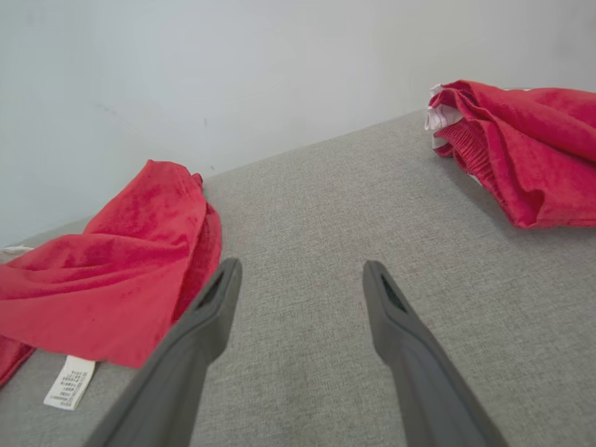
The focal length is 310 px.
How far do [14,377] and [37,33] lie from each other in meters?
0.553

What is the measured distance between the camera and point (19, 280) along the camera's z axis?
0.254 meters

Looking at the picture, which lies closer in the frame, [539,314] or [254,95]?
[539,314]

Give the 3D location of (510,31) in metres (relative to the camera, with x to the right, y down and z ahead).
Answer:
(0.376, -0.340, 0.553)

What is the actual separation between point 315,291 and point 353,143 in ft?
0.655

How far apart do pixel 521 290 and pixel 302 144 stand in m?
0.532

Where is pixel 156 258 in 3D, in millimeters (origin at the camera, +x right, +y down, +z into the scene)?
(-115, 29, 255)

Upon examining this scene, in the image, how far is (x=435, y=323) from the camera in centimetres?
15.7

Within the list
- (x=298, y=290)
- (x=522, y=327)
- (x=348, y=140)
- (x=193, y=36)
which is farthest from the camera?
(x=193, y=36)

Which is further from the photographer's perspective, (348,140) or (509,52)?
(509,52)

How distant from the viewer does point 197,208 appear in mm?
292

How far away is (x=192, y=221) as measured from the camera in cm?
27.6

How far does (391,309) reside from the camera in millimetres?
82

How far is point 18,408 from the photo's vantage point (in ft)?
0.667

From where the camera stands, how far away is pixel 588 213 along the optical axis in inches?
6.63

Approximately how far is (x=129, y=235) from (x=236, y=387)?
19.0 centimetres

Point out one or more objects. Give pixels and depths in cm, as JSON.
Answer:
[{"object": "garment", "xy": [111, 274], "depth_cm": 24.8}]

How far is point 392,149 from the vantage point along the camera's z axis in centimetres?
30.5
